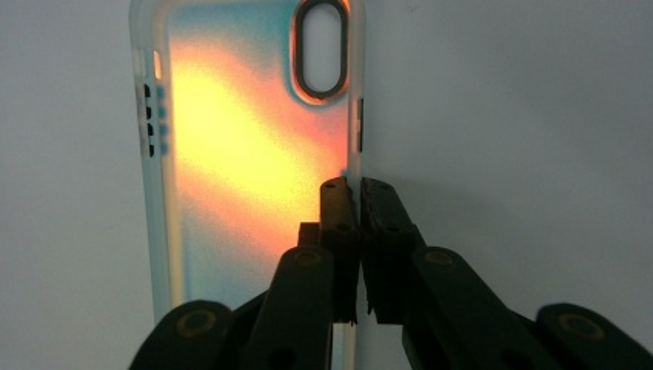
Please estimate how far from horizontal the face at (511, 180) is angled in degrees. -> 0
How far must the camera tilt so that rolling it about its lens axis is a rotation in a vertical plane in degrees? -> 76
